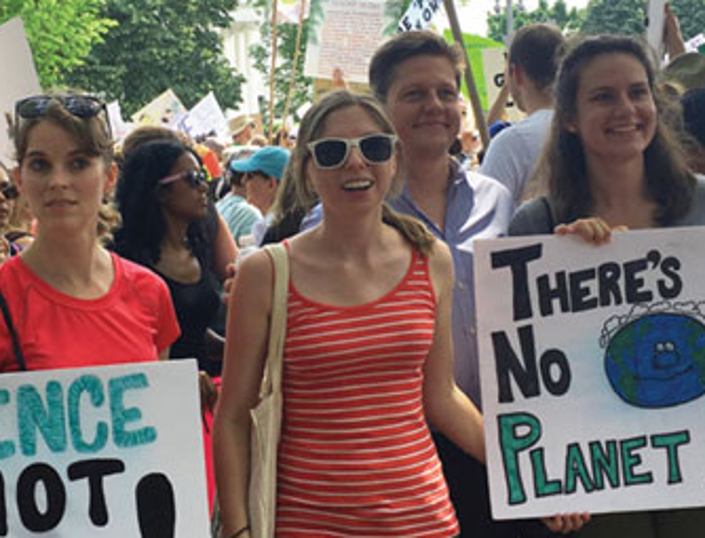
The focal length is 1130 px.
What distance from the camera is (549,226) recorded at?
3152 millimetres

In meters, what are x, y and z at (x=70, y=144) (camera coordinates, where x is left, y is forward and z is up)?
(0.65, 2.59, 0.29)

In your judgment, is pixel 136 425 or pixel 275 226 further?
pixel 275 226

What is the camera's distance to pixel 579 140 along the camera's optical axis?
10.7 ft

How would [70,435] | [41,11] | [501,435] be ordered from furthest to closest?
[41,11] > [501,435] > [70,435]

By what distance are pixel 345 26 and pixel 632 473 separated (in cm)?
857

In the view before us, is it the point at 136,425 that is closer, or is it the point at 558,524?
the point at 136,425

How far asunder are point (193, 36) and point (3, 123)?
38.0m

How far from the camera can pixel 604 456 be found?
116 inches

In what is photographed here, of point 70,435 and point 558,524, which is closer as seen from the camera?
point 70,435

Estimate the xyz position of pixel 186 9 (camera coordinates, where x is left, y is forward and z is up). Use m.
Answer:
(6.00, 41.12, 9.37)

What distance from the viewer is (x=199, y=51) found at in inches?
1644

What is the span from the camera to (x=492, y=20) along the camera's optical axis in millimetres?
80254

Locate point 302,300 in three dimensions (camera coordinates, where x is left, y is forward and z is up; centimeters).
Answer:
(11, 256, -7)

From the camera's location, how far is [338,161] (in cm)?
262

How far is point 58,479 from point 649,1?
3416 mm

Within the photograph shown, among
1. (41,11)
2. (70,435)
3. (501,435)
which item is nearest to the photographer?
(70,435)

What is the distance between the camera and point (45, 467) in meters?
2.38

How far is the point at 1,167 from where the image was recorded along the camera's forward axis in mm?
4491

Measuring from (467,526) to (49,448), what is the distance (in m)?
1.26

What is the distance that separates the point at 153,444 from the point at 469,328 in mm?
1083

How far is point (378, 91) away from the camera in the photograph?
10.8 ft

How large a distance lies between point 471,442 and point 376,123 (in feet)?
2.77
